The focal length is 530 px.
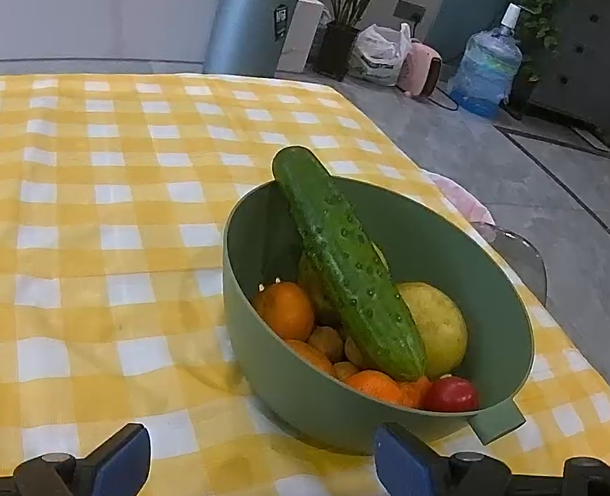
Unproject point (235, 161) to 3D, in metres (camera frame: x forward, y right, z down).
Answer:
(0.508, -0.066, -0.085)

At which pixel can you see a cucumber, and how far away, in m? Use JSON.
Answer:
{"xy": [349, 263], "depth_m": 0.295}

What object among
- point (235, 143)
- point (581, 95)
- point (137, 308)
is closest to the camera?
point (137, 308)

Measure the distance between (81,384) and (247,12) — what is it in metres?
1.512

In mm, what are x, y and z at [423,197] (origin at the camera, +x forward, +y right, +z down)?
(575, 131, -57)

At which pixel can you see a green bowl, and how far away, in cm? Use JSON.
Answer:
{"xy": [508, 288], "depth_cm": 33.9}

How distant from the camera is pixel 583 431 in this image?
0.370 metres

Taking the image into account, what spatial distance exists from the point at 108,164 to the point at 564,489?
0.440 meters

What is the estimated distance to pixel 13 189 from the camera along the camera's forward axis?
0.377 metres

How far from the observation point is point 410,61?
2.169 meters

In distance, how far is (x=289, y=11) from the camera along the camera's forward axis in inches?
62.78

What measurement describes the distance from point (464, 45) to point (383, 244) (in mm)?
2529

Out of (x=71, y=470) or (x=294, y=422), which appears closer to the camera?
(x=71, y=470)

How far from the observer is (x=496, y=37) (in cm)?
225.0

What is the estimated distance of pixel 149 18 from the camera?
1.595 metres

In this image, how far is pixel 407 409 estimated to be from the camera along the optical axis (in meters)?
0.227

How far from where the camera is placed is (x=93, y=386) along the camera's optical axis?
27.0cm

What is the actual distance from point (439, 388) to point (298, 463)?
0.090 metres

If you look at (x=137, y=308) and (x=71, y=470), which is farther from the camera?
(x=137, y=308)
